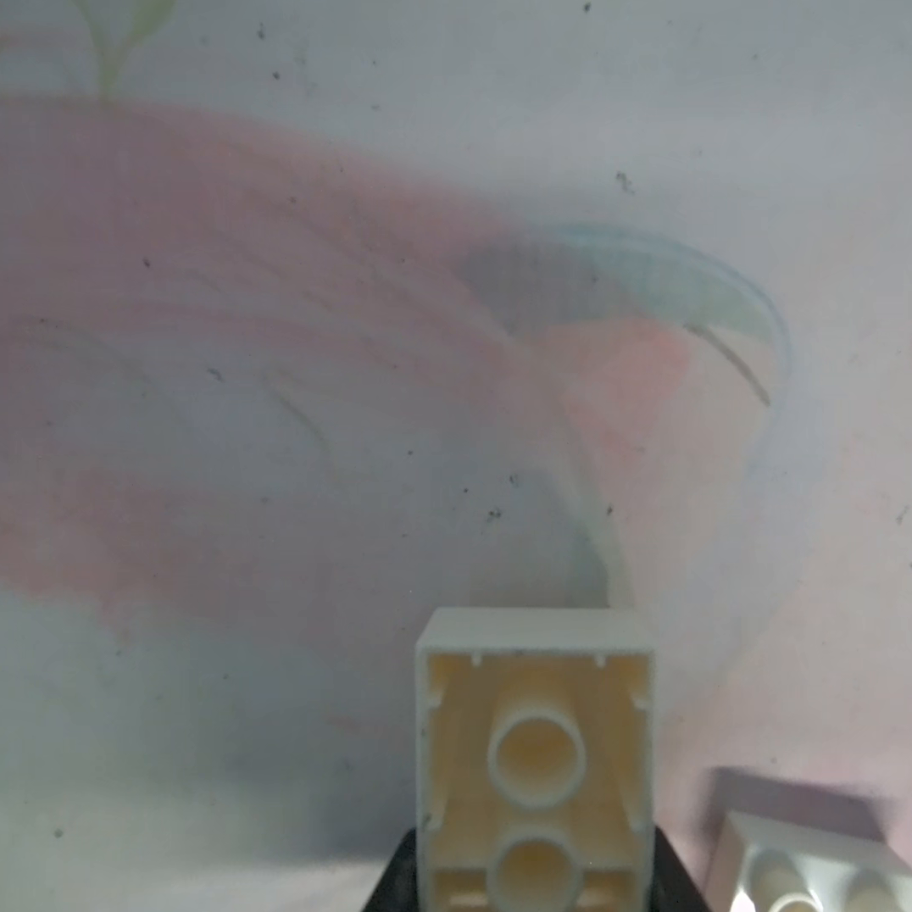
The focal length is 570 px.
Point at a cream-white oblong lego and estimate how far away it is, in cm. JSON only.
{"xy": [531, 681], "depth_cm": 7.3}
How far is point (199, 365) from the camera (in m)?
0.09
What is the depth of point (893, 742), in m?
0.10
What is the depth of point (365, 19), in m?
0.09
